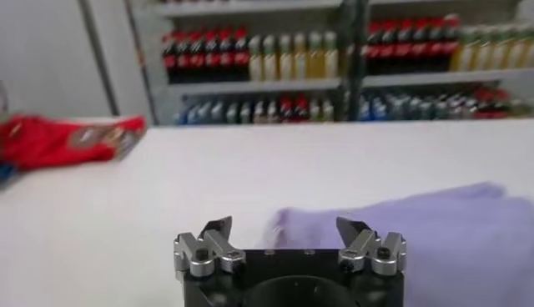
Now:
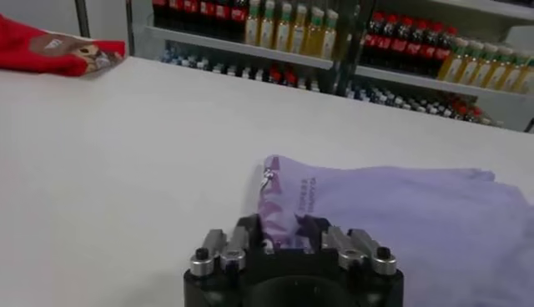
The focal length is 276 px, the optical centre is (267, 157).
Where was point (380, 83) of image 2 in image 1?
[392, 87]
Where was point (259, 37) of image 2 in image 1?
[264, 74]
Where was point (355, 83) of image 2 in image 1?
[368, 92]
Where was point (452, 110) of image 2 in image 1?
[476, 98]
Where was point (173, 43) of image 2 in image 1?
[189, 95]
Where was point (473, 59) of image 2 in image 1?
[484, 44]
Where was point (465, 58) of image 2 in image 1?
[476, 45]
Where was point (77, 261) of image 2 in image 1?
out of view
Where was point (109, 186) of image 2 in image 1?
[146, 265]
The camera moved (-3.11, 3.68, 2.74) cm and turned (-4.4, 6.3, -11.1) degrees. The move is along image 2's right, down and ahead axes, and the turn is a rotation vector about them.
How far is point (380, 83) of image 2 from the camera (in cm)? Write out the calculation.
In image 1: (392, 87)
Lens distortion: small
Corrected for the turn = (392, 87) rotated by (4.4, -6.3, 11.1) degrees = (372, 90)
Parallax in x = 372 − 380 = -8 px, too small to triangulate
Estimated depth ≈ 157.4 cm
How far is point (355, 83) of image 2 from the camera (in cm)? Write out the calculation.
In image 1: (368, 92)
Lens distortion: small
Corrected for the turn = (368, 92) rotated by (4.4, -6.3, 11.1) degrees = (349, 90)
Parallax in y = 90 − 83 = 7 px, too small to triangulate
Estimated depth ≈ 155.7 cm
